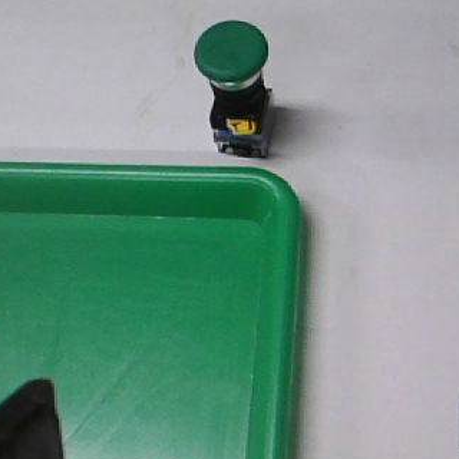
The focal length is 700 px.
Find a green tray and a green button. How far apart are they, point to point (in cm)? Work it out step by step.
Green tray: at (135, 286), depth ≈ 38.8 cm
Green button: at (230, 52), depth ≈ 35.6 cm
Offset across the image ≈ 13.2 cm
Depth offset = 38.8 - 35.6 = 3.2 cm
Total distance = sqrt(offset across the image^2 + depth offset^2) = sqrt(13.2^2 + 3.2^2) = 13.6 cm
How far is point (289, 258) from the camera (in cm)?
36.3
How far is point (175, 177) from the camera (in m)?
0.384
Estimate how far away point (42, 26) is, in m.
0.480
